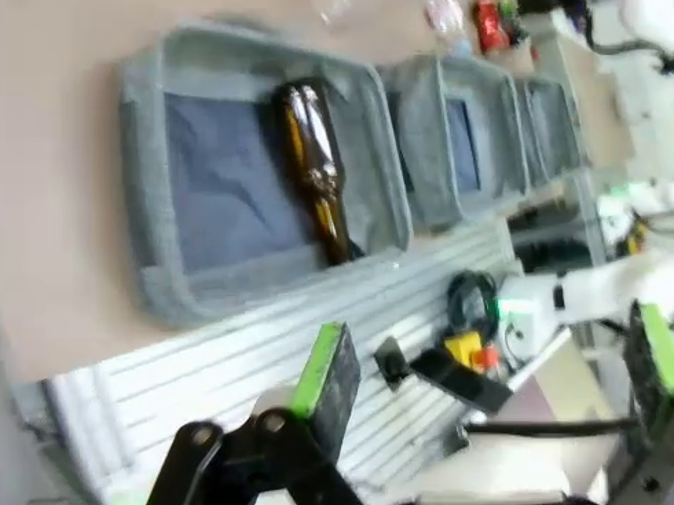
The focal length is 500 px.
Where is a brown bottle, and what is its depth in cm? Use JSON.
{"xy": [303, 112], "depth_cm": 48.6}
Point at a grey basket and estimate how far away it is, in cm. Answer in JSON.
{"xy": [229, 66], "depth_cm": 45.4}
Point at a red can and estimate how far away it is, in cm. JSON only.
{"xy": [491, 36], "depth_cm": 98.0}
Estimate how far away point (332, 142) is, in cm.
50.6
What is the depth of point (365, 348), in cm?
75.5
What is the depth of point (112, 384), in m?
0.437
